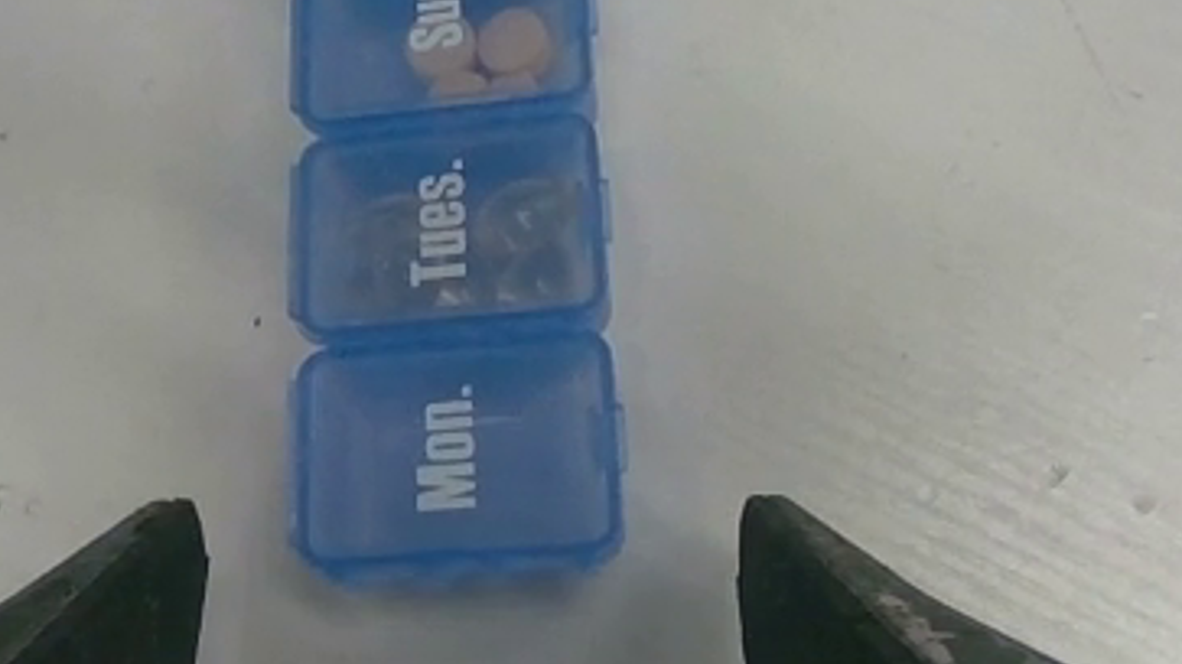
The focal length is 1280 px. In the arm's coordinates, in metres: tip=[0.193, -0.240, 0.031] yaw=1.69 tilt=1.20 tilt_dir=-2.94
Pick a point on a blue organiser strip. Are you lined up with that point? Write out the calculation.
Blue organiser strip: pixel (454, 405)
Going straight down, the gripper lands at: (465, 526)
Error right in the picture ~ -0.001 m
Error up in the picture ~ 0.014 m
Picture right, in the arm's axes = (cos(yaw), sin(yaw)) = (cos(1.69), sin(1.69)) = (-0.119, 0.993)
Picture up, in the arm's axes = (-sin(yaw), cos(yaw)) = (-0.993, -0.119)
Move = error right * picture right + error up * picture up = -0.001 * (-0.119, 0.993) + 0.014 * (-0.993, -0.119) = (-0.014, -0.003) m
Target = tip + move = (0.193, -0.240) + (-0.014, -0.003) = (0.179, -0.243) m
Distance to move = sqrt((-0.014)**2 + (-0.003)**2) = 0.014 m
Lined up (within 0.02 m)? 0.014 < 0.02, so yes
